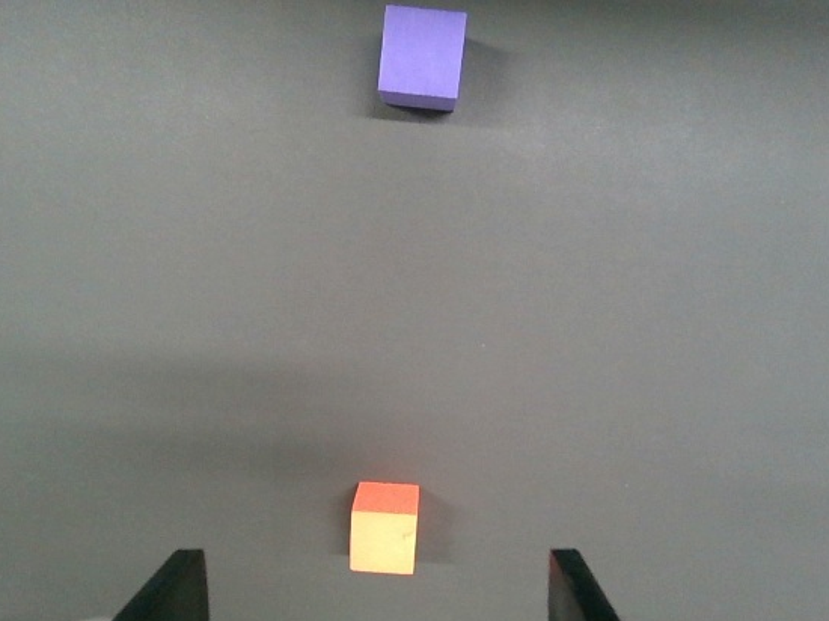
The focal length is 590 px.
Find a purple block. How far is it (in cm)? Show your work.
Position in the image: (421, 58)
Endpoints: (381, 54), (462, 62)
Size in the image = √((462 − 381)² + (62 − 54)²) = 81 px
Physical size ≈ 6.2 cm
Distance from the camera = focal length × physical size / size in the image = 590 × 6.2 / 81 = 45.2 cm
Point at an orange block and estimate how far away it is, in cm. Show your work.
Position in the image: (383, 528)
Endpoints: (380, 574), (386, 483)
Size in the image = √((386 − 380)² + (574 − 483)²) = 91 px
Physical size ≈ 8.5 cm
Distance from the camera = focal length × physical size / size in the image = 590 × 8.5 / 91 = 55.1 cm
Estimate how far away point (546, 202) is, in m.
0.516
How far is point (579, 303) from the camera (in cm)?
53.7
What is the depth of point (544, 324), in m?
0.543
